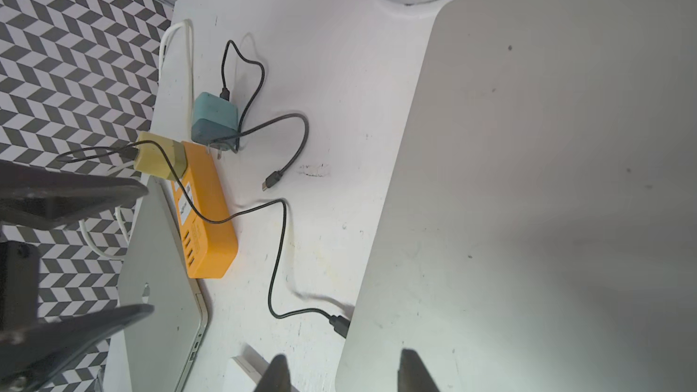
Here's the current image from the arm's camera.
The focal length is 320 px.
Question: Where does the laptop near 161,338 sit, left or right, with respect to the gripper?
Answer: Left

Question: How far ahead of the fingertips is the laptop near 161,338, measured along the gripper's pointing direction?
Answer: 19.8 cm

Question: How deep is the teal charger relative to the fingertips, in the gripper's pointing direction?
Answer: 25.3 cm

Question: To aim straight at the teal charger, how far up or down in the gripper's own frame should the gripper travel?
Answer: 0.7 cm up

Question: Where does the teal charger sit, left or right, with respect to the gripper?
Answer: Left

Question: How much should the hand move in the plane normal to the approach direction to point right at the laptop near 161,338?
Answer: 19.5 cm left, then 23.2 cm down

